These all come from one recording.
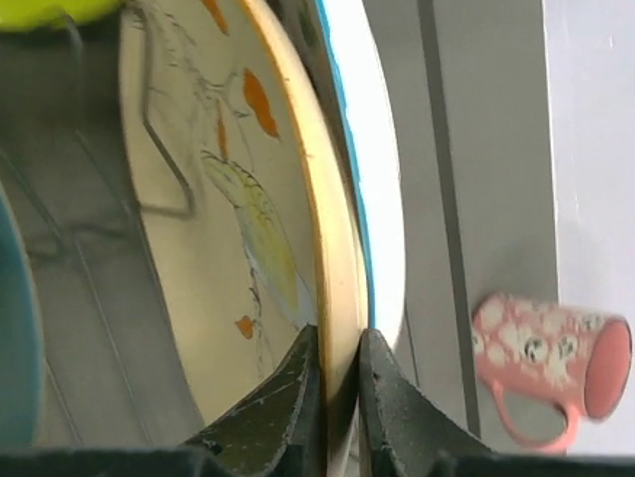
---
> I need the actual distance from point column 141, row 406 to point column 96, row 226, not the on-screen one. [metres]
0.103 metres
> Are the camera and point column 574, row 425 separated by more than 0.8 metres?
no
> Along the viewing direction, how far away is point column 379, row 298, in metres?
0.140 metres
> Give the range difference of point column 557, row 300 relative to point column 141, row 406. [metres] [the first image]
0.296 metres
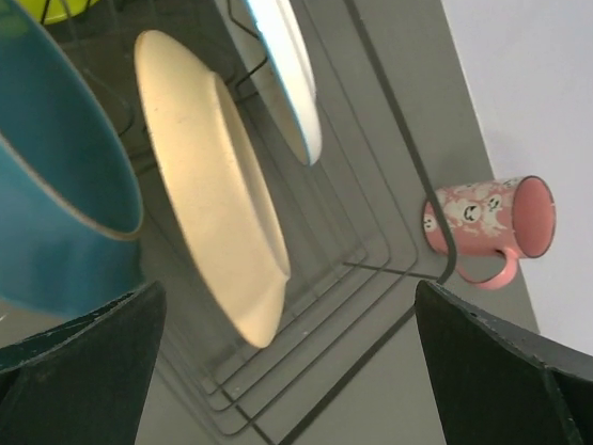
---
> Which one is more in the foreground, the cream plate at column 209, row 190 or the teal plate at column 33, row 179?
the teal plate
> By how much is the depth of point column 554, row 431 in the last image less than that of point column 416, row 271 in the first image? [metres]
0.383 metres
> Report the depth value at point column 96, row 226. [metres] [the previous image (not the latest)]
0.293 metres
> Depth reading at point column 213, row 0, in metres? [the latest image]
0.368 metres
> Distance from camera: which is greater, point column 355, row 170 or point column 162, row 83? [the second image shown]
point column 355, row 170
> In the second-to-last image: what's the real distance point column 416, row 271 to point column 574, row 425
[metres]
0.174 metres
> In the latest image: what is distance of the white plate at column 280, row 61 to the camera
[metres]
0.192 metres
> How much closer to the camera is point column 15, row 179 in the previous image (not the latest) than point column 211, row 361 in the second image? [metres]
0.088 metres
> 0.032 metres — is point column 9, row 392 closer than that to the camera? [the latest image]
no
